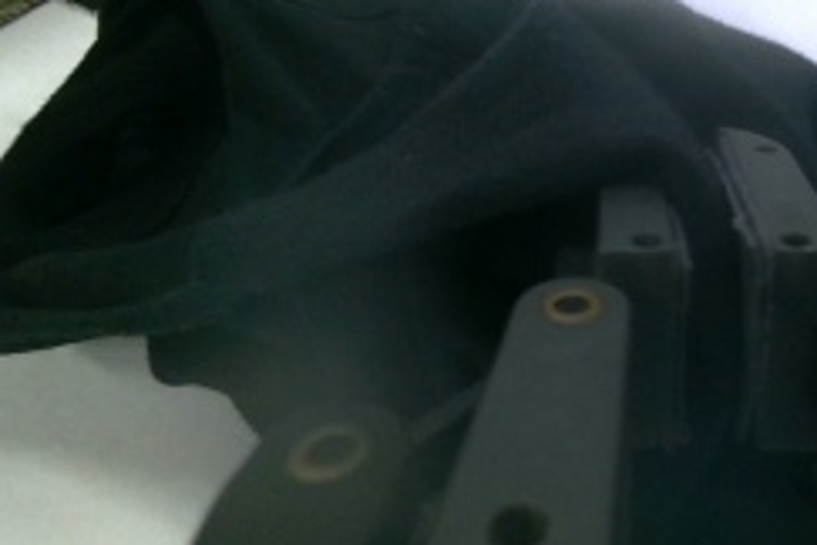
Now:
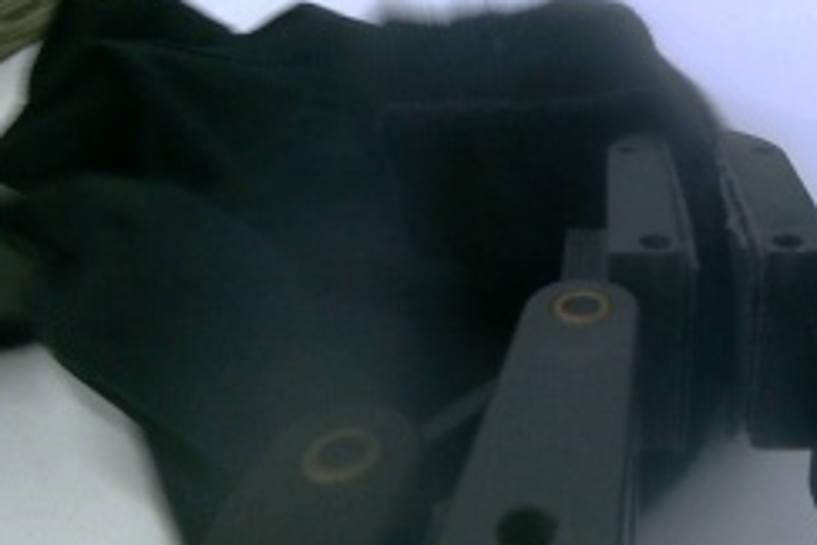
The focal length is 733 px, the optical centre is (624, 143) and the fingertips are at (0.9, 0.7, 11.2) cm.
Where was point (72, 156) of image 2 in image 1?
[144, 102]
